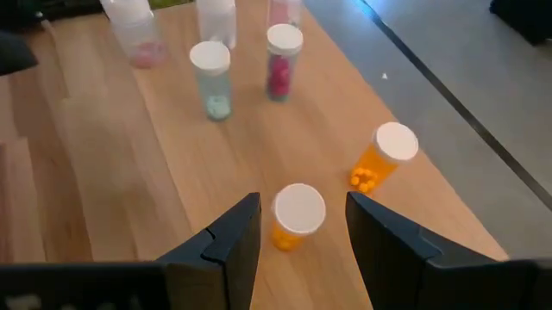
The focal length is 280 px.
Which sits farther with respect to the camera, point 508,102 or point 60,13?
point 508,102

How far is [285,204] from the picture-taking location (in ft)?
0.454

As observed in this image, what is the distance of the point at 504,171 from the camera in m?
1.407

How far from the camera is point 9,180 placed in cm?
33.0

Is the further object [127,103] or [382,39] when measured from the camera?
[382,39]

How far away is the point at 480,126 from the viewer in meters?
1.550

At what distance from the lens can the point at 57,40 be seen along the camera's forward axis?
43.8cm

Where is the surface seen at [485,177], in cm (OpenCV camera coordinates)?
(101.0, 11.2, 137.4)

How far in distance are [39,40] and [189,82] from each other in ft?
1.222

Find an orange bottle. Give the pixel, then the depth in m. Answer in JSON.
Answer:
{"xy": [296, 214], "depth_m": 0.137}

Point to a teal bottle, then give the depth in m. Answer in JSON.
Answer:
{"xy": [212, 81], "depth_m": 0.187}

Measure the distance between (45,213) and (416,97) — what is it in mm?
1692

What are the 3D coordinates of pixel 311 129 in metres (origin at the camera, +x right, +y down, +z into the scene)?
(0.025, -0.022, 0.236)

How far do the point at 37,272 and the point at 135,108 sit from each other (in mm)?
411

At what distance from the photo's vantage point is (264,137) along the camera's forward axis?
0.227 m

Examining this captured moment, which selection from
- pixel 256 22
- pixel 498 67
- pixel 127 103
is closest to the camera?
pixel 256 22

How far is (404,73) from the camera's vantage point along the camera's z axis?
5.507 ft

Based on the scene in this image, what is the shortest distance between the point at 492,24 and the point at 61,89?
2608 mm

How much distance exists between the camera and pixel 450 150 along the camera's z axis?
56.44 inches
